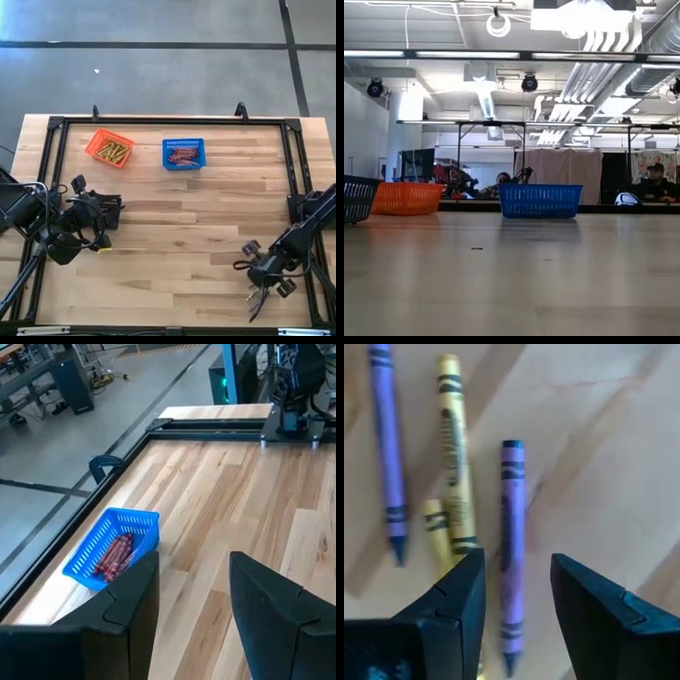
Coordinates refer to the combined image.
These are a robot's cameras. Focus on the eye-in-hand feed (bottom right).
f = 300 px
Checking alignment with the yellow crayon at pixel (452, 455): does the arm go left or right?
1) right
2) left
2

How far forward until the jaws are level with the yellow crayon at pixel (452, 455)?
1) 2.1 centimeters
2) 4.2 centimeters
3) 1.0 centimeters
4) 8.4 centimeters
1

